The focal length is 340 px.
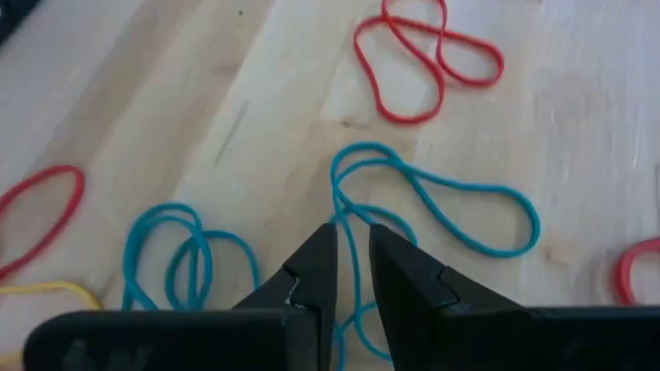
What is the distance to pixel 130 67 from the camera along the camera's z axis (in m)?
0.17

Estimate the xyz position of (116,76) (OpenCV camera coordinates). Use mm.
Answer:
(-107, -55, 168)

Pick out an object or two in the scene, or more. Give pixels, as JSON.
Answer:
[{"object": "thin blue rubber band", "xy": [439, 196]}]

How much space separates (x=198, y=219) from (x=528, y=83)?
0.15 metres

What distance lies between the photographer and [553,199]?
125 mm

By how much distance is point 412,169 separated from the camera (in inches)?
5.21

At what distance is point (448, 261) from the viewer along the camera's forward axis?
0.12 m

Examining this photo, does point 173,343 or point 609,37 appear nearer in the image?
point 173,343

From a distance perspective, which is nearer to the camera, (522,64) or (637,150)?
(637,150)

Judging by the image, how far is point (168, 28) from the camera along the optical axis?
0.18 metres

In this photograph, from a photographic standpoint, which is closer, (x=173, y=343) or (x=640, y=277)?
(x=173, y=343)

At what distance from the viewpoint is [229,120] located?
151 mm

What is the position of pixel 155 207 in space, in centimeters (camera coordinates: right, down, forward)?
(-7.0, 0.9, 13.5)

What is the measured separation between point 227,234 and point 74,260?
6.1 cm

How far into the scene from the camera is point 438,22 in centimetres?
16.5

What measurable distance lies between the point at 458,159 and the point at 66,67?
199 mm

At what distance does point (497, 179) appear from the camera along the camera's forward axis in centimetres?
13.0

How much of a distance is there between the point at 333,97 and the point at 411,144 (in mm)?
41
